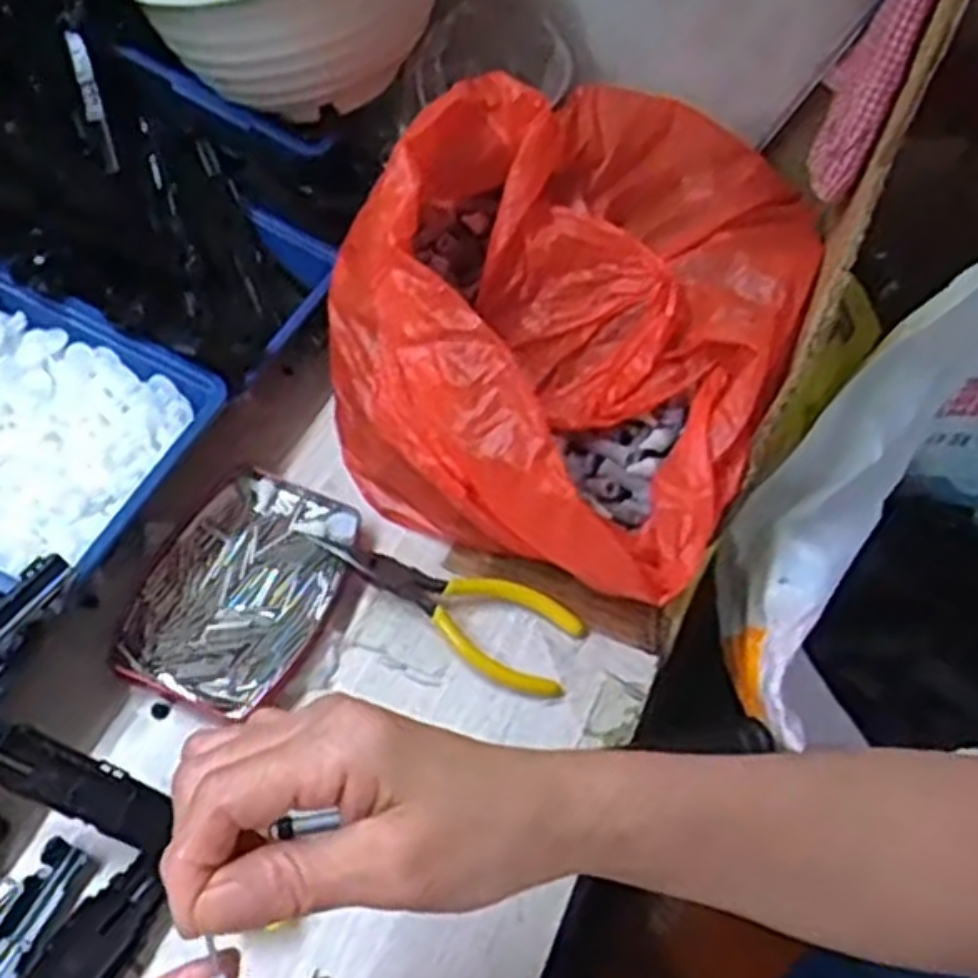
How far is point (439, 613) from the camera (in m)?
0.477
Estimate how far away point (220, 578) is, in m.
0.483
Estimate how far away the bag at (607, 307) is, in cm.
52.2
